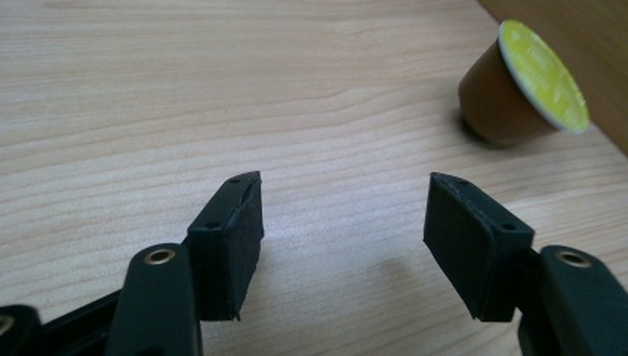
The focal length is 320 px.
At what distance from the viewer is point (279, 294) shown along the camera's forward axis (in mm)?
109

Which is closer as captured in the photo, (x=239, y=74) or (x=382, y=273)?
(x=382, y=273)

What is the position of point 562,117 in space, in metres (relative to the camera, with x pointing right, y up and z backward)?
(0.095, 0.023, -0.122)

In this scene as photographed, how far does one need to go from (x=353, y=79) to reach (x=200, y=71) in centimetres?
7.9

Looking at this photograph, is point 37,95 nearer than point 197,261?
No

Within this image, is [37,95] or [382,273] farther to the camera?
[37,95]

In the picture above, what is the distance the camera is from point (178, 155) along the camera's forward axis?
5.36 inches

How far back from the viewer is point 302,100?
0.160 m

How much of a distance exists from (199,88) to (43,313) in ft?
0.355

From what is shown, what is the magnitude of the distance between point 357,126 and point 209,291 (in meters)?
0.106

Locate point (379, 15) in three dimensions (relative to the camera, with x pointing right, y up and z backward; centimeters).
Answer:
(4.2, 10.5, -20.7)

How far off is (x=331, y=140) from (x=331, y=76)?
0.044m

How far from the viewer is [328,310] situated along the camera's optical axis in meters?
0.108

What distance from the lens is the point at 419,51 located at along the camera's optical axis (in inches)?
7.50

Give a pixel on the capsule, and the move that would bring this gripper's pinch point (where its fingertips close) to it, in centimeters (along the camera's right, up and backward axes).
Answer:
(522,89), offset (6.9, 4.1, -0.7)

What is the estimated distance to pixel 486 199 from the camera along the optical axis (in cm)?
8.0

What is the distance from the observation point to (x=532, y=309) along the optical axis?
63 millimetres

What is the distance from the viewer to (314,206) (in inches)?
5.06
